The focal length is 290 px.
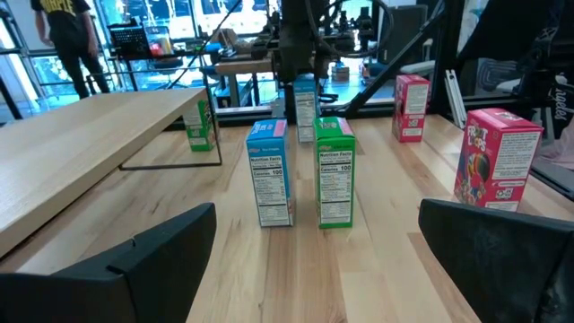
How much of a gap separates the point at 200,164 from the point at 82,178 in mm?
376

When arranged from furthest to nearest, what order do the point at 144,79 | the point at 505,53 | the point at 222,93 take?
the point at 144,79 → the point at 222,93 → the point at 505,53

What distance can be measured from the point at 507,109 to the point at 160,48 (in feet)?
11.99

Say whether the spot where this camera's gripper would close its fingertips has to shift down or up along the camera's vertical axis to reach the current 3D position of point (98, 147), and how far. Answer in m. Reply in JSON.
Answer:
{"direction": "up", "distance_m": 0.035}

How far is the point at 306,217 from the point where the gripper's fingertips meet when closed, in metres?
0.30

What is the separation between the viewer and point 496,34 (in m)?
1.43

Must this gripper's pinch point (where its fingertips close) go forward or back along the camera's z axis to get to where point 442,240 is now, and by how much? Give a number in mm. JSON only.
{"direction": "back", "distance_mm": 17}

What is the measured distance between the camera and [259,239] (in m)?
0.38

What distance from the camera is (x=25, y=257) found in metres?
0.38

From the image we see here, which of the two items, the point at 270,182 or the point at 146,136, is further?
the point at 270,182

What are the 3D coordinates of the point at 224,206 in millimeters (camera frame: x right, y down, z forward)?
(-100, 64, 449)

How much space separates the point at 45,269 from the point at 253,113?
587 mm

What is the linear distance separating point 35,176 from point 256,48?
0.47 metres

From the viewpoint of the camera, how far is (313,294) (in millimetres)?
304

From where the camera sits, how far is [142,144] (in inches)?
11.68

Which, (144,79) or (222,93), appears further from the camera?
(144,79)

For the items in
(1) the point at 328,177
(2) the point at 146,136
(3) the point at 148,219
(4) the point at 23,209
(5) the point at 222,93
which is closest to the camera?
(4) the point at 23,209

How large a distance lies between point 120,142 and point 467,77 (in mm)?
1930

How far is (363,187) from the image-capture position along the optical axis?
1.534ft

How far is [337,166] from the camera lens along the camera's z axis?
339 millimetres

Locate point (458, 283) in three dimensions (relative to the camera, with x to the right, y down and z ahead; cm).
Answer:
(5.1, 3.5, 8.6)

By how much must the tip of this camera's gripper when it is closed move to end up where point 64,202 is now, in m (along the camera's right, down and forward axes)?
(-0.166, 0.007, 0.089)

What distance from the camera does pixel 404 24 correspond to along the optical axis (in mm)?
2966

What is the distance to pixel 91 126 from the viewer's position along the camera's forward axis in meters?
0.33

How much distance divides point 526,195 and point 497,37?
1399 millimetres

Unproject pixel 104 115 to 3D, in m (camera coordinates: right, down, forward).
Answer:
(-0.242, -0.065, 0.377)

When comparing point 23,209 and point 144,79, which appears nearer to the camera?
point 23,209
